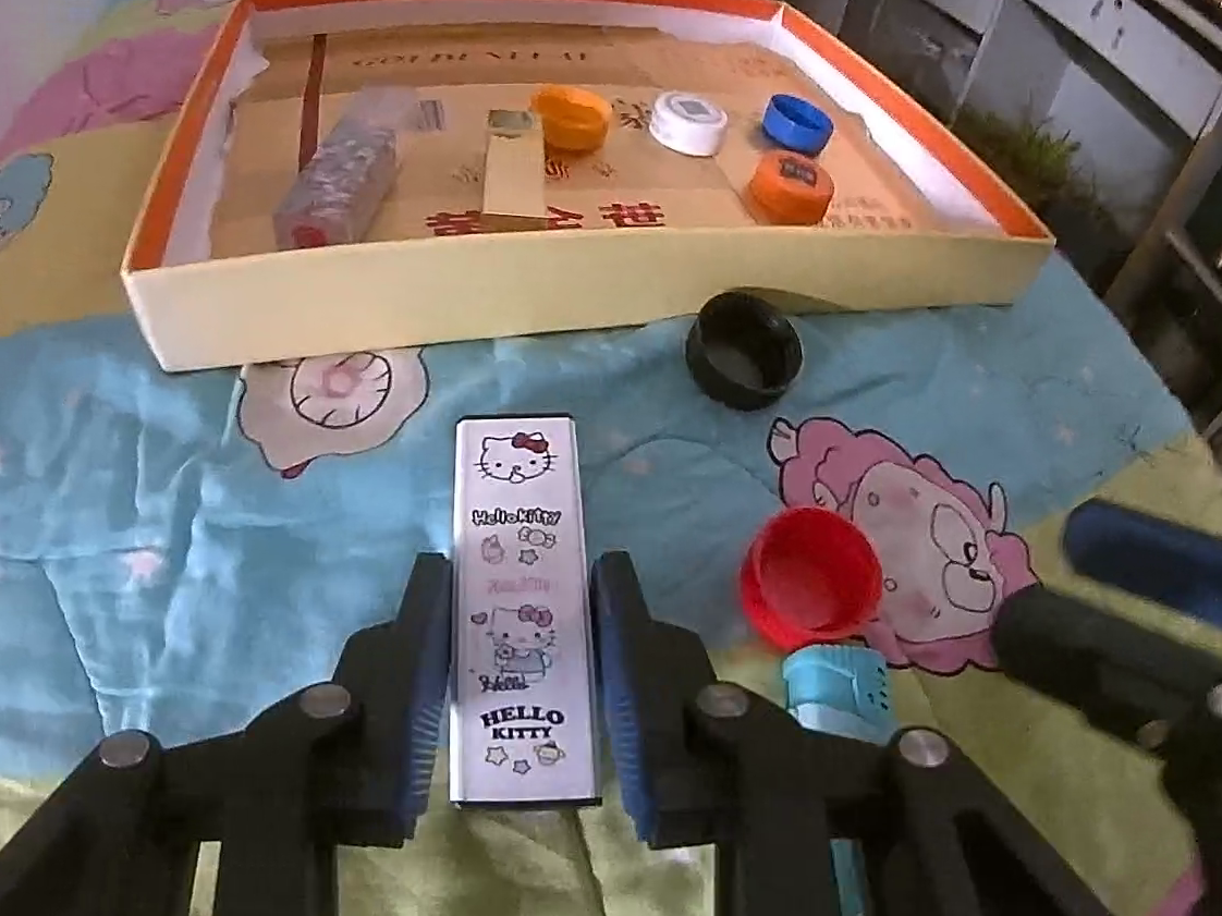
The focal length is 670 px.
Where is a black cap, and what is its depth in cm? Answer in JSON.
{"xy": [744, 351], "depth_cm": 16.5}
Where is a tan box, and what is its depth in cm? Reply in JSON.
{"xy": [513, 174], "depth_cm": 18.3}
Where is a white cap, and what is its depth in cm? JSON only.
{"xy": [689, 122], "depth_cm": 22.6}
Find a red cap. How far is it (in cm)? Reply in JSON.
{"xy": [809, 574], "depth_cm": 13.0}
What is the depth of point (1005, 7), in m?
0.886
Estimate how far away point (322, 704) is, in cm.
7.6
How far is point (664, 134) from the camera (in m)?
0.232
